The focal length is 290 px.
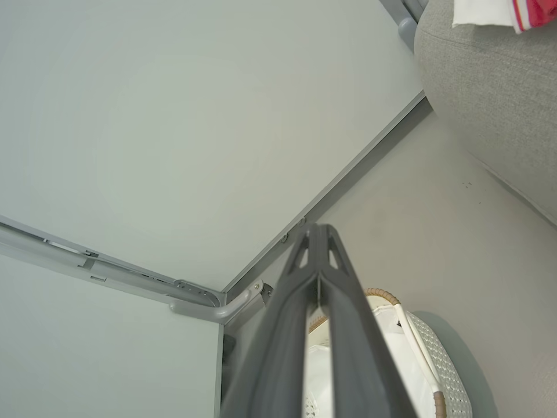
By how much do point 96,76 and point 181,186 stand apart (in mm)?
296

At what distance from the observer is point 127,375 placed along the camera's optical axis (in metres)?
0.68

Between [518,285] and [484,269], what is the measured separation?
5.6 cm

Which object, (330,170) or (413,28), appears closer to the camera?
(413,28)

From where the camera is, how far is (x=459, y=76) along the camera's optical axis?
278mm

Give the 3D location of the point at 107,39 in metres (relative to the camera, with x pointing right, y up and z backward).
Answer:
(-0.327, 0.326, -0.564)

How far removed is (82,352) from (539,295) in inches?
34.60

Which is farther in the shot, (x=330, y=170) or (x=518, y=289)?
(x=330, y=170)

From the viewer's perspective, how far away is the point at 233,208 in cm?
82.6

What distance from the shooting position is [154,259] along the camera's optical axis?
916mm

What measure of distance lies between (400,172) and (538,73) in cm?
52.5

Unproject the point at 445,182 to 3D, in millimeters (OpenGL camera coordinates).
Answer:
(360, 57, -577)

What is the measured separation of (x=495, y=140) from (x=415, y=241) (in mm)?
343

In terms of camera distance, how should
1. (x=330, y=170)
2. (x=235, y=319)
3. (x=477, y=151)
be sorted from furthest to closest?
(x=235, y=319) > (x=330, y=170) > (x=477, y=151)

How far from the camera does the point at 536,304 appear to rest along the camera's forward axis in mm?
365

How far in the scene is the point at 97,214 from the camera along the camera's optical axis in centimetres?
80.1

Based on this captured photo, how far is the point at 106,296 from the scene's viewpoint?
2.542 ft

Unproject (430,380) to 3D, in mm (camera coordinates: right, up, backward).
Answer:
(168, -192, -298)

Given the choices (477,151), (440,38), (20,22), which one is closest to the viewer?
(440,38)

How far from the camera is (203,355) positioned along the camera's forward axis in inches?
32.45

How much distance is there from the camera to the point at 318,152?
2.427ft

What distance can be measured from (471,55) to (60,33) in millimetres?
687
